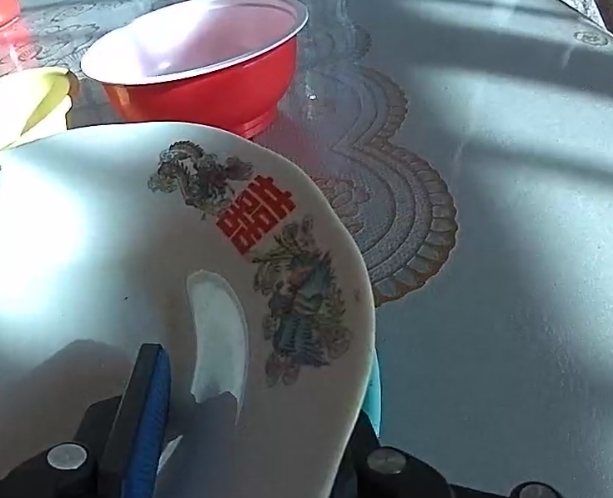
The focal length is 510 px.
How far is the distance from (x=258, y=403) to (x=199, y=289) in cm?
5.3

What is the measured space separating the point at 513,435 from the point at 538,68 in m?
0.24

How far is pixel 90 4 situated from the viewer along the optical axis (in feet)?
1.71

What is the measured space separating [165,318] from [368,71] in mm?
212

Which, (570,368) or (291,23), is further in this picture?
(291,23)

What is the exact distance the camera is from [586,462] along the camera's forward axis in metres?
0.12

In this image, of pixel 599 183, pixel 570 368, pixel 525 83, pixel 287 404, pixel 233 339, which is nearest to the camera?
pixel 287 404

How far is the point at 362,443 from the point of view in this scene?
8.7cm

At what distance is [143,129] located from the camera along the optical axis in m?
0.17

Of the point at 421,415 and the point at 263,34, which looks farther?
the point at 263,34

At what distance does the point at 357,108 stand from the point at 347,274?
0.18 m

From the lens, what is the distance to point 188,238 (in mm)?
153

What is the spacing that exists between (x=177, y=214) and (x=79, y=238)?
0.04m

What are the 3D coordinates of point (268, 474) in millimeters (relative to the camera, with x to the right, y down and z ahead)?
(-5, 39, 84)

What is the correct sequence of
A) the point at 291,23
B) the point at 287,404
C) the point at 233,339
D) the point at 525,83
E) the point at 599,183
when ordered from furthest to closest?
the point at 525,83, the point at 291,23, the point at 599,183, the point at 233,339, the point at 287,404

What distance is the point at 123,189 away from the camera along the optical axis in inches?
6.58

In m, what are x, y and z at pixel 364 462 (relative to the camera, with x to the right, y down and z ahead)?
(0.011, 0.036, 0.081)

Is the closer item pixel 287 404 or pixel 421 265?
pixel 287 404

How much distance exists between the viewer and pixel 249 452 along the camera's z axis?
9.1 centimetres

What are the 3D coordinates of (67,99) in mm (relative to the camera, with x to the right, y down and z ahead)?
(-116, -74, 225)

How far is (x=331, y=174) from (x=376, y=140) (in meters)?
0.03

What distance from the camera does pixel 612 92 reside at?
0.26 m

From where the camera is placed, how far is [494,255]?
0.18 metres
